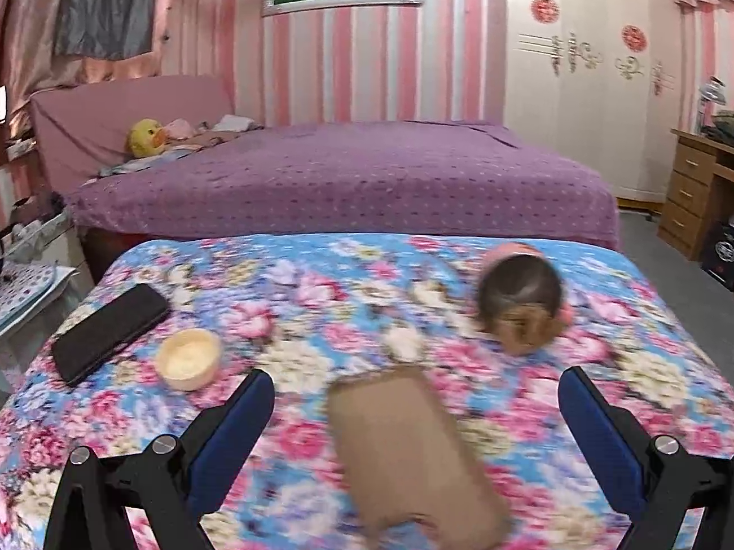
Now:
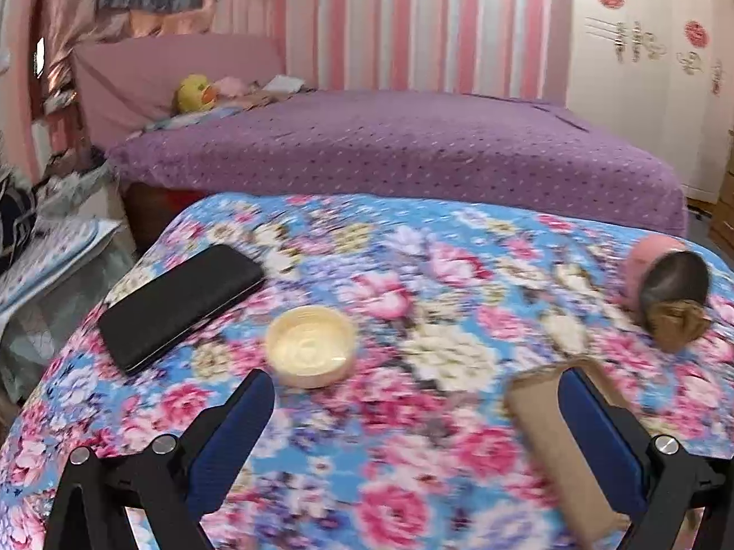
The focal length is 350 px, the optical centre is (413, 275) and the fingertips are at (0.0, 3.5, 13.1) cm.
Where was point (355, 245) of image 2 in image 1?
[242, 279]
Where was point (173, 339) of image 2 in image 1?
[101, 358]
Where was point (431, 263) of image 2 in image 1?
[298, 290]
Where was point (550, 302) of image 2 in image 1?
[394, 316]
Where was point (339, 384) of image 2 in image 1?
[206, 387]
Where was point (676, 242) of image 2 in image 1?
[520, 248]
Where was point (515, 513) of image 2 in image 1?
[313, 491]
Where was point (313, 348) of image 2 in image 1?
[190, 361]
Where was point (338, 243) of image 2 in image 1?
[229, 278]
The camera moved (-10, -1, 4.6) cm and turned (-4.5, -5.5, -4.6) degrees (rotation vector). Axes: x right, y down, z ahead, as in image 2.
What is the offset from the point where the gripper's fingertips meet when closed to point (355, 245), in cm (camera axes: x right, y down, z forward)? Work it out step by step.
Match in image 1: (242, 279)
Lens distortion: too large to triangulate
Depth ~ 32.9 cm
Right of the camera = (x - centre x) * depth / focal length = (355 - 413) * 32.9 / 350 = -5.5 cm
Down from the camera = (y - centre y) * depth / focal length = (245 - 275) * 32.9 / 350 = -2.8 cm
Offset = (right, down, depth) - fingertips = (-5.5, -2.8, 32.9) - (0.0, 3.5, 13.1) = (-5.5, -6.3, 19.8) cm
Would the fingertips close on that exact spot? no
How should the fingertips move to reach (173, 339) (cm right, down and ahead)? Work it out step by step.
Match in image 1: (101, 358)
Lens distortion: too large to triangulate
Depth ~ 20.9 cm
Right of the camera ~ -17.6 cm
Down from the camera ~ 4.7 cm
Offset = (right, down, depth) - fingertips = (-17.6, 4.7, 20.9) - (0.0, 3.5, 13.1) = (-17.6, 1.2, 7.8) cm
Would the fingertips close on that exact spot? no
